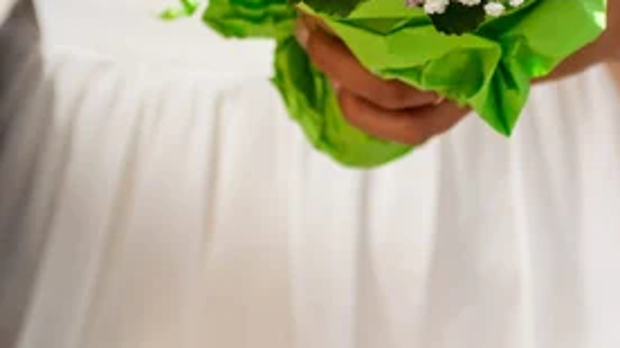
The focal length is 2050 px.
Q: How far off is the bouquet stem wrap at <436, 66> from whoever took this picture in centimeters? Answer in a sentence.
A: The camera sees the bouquet stem wrap at <436, 66> at a depth of 89.4 centimeters.
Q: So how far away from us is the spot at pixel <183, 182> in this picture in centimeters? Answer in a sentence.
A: Seen from the camera, the spot at pixel <183, 182> lies at a depth of 109.0 centimeters.
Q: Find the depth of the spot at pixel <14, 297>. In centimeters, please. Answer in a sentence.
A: In camera coordinates, the spot at pixel <14, 297> has a depth of 107.5 centimeters.
